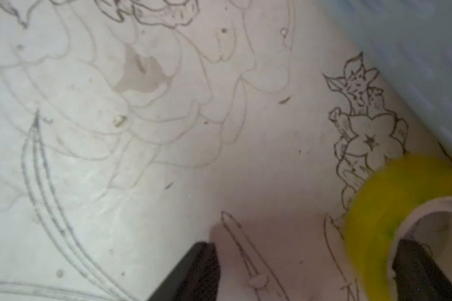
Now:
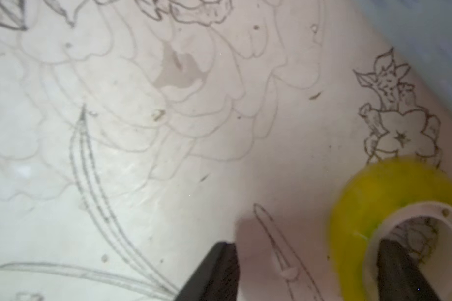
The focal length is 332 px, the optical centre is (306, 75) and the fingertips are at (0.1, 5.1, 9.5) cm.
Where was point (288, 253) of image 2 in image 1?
[257, 261]
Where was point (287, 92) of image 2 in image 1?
[256, 96]
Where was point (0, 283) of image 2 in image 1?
out of view
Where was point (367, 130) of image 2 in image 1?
[337, 134]
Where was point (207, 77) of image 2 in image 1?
[172, 81]
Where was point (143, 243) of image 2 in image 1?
[103, 256]
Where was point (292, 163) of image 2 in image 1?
[261, 168]
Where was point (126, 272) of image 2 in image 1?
[84, 287]
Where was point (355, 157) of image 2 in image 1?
[324, 162]
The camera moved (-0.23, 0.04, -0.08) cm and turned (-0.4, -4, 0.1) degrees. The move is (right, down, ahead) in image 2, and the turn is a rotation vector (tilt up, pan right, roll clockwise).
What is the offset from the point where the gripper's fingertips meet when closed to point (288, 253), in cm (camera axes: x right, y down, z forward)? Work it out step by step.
Match in image 1: (257, 261)
Lens distortion: small
Without the rotation = (257, 261) rotated by (0.4, 4, -0.1) degrees = (281, 257)
Disparity in x = 281 - 288 = -7 px, too small to triangulate
Depth ~ 10.6 cm
Right of the camera ~ -0.6 cm
Down from the camera ~ 5.3 cm
Offset = (right, down, depth) - fingertips = (-0.6, 5.3, 10.6) - (0.1, 5.1, 9.5) = (-0.7, 0.2, 1.1) cm
Between the fingers? maybe
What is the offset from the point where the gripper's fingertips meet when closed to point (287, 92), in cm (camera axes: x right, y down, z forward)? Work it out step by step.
Match in image 1: (256, 96)
Lens distortion: small
Without the rotation = (256, 96) rotated by (0.4, 4, -0.1) degrees = (280, 94)
Disparity in x = 280 - 287 = -7 px, too small to triangulate
Depth ~ 10.1 cm
Right of the camera = (x - centre x) * depth / focal length = (287 - 306) * 10.1 / 332 = -0.6 cm
Down from the camera = (y - centre y) * depth / focal length = (92 - 75) * 10.1 / 332 = 0.5 cm
Offset = (right, down, depth) - fingertips = (-0.6, 0.5, 10.1) - (0.1, 5.1, 9.5) = (-0.7, -4.6, 0.6) cm
Between the fingers? no
